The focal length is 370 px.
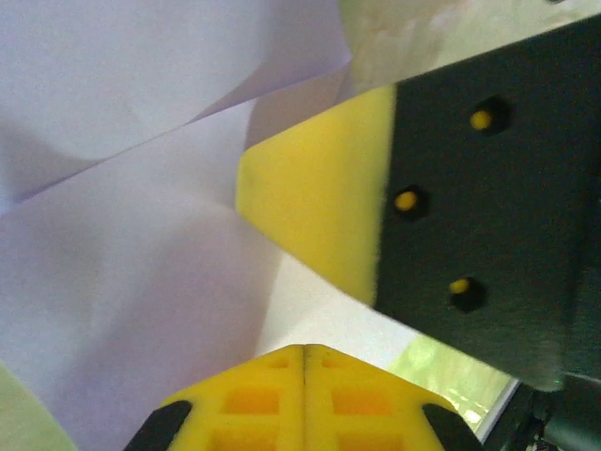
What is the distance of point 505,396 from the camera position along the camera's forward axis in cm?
27.9

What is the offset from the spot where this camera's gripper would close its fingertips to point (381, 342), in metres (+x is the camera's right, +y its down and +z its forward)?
(0.031, 0.016, 0.048)

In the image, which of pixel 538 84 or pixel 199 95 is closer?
pixel 538 84

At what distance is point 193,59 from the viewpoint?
74mm

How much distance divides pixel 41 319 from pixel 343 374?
0.187 feet

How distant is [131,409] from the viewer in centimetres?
8.0

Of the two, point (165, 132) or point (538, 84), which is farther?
point (165, 132)

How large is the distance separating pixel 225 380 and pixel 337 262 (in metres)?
0.033

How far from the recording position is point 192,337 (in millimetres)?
87

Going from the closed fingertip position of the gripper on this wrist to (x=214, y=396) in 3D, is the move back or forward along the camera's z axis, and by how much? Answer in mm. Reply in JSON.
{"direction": "back", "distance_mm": 29}

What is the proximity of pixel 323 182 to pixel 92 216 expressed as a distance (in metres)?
0.043

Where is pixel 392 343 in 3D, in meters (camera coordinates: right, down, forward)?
(0.038, 0.048, 0.149)

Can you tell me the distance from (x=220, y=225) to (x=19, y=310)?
40mm

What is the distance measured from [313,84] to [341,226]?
5.1 cm

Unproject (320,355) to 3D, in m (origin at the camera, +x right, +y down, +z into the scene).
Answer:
(0.005, 0.029, 0.083)

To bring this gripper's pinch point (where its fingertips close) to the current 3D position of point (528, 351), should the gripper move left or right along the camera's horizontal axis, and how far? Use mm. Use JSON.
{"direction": "right", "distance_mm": 35}

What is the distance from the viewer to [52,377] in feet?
0.223

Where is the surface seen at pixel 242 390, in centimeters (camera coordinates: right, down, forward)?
(-1.1, 3.2, 7.1)

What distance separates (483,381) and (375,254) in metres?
0.226

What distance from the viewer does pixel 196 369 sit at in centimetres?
8.9

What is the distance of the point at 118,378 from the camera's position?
0.077 metres

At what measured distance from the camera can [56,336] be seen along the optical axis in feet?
0.221

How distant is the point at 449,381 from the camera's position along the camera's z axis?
0.648ft

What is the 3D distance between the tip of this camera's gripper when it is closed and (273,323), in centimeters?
1.2
